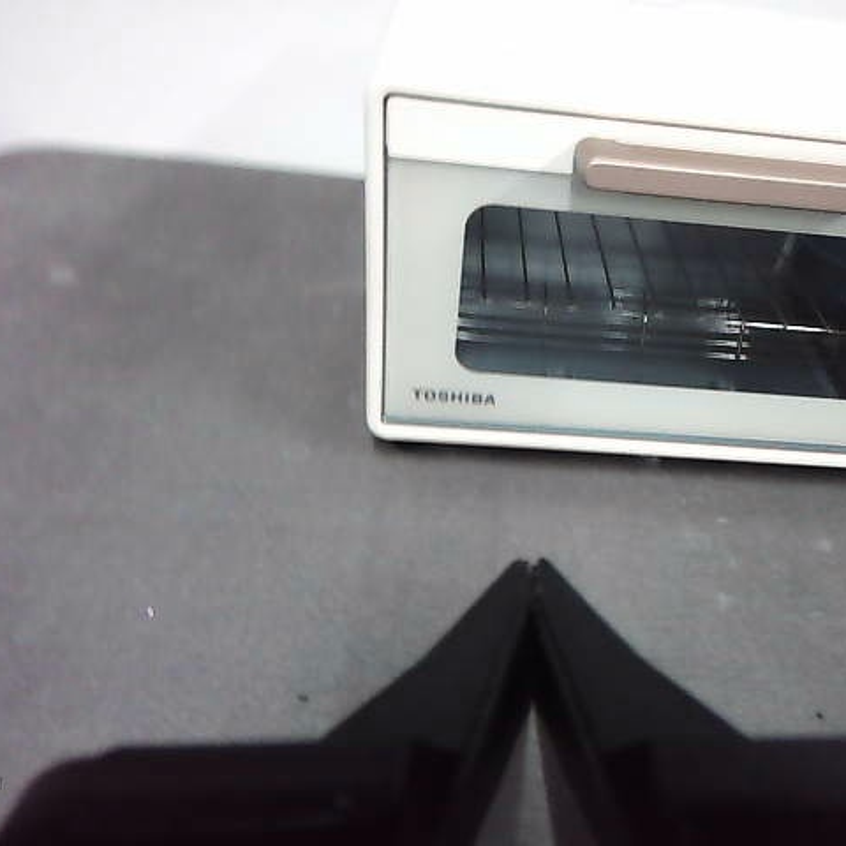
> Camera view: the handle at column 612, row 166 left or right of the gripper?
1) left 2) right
2
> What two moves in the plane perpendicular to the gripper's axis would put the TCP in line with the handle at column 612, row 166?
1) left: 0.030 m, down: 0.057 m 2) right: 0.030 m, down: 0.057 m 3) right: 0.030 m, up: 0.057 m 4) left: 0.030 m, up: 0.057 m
3
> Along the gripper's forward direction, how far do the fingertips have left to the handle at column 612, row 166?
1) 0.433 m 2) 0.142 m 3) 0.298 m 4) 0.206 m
4
